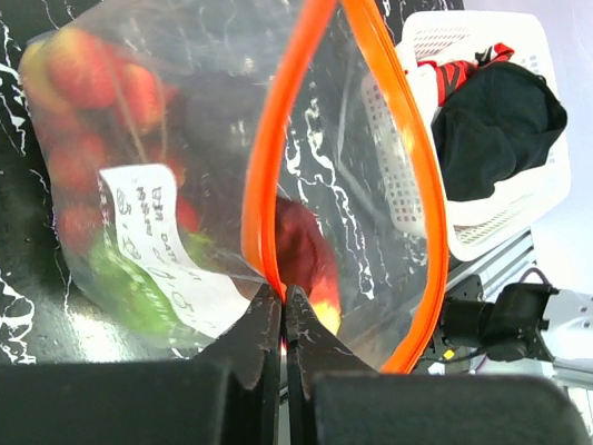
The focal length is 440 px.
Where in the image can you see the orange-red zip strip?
(268, 186)

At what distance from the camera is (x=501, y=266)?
28.58 inches

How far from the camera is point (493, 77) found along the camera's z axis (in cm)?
49.4

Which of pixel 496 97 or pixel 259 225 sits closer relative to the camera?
pixel 259 225

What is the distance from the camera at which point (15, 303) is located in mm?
295

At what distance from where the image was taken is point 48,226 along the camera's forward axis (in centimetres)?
31.2

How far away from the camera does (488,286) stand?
0.695 meters

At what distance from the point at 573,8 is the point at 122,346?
754 millimetres

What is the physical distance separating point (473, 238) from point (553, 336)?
13.1 cm

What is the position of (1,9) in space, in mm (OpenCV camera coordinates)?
(-208, -150, 306)

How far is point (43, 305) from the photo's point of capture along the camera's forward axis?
1.004 ft

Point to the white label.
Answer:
(164, 248)

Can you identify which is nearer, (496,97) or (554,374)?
(496,97)

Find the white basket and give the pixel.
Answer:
(513, 204)

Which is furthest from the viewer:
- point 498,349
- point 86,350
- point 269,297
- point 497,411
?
point 498,349

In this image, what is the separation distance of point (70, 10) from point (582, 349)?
563mm

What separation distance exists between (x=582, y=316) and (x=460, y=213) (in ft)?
0.541

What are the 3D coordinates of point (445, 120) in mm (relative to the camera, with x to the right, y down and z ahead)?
(158, -108, 464)

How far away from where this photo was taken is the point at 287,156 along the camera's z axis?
45.9 centimetres

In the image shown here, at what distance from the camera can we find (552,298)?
47.8cm
